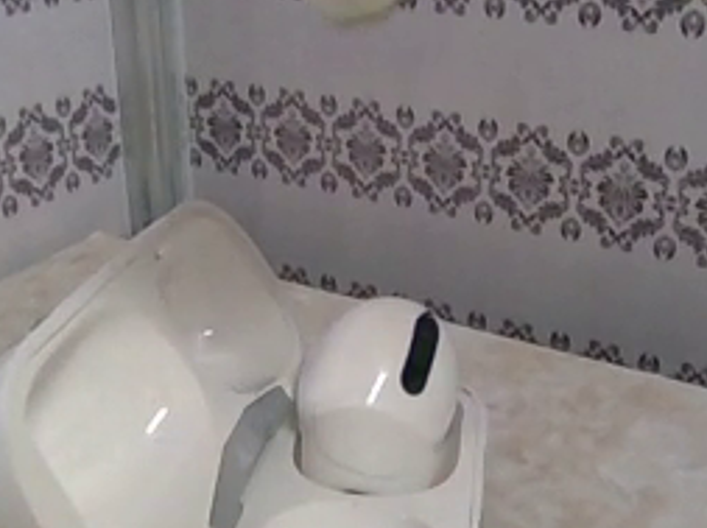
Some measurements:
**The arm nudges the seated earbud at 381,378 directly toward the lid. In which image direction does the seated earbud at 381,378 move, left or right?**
Left.

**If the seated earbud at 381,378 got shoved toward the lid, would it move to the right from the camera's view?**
No.

